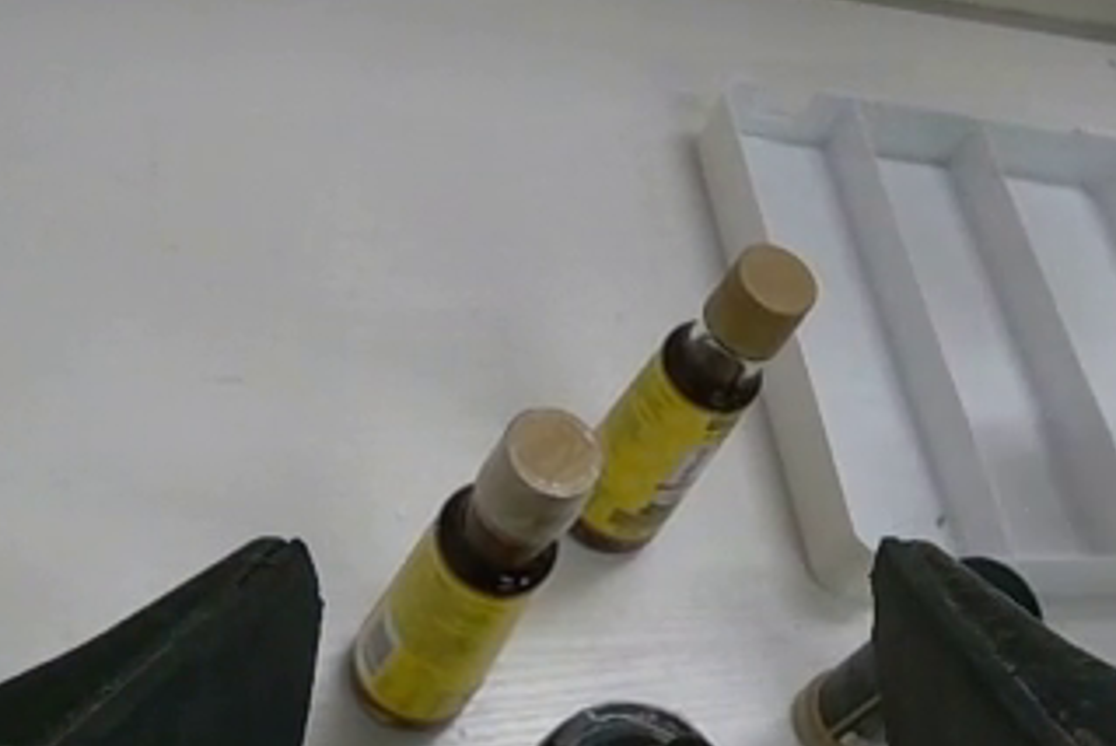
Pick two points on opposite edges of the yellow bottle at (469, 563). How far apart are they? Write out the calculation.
Physical size ≈ 3.5 cm
Endpoints: (424, 533), (526, 601)
Size in the image = √((526 - 424)² + (601 - 533)²) = 123 px
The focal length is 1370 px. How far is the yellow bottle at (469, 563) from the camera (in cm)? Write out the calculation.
Depth = focal length × physical size / size in the image = 1370 × 3.5 / 123 = 39.0 cm
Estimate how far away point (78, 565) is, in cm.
44.8
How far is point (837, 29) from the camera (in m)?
0.788
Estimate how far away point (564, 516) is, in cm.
36.5
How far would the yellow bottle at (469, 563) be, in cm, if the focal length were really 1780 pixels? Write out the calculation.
Depth = focal length × physical size / size in the image = 1780 × 3.5 / 123 = 50.7 cm
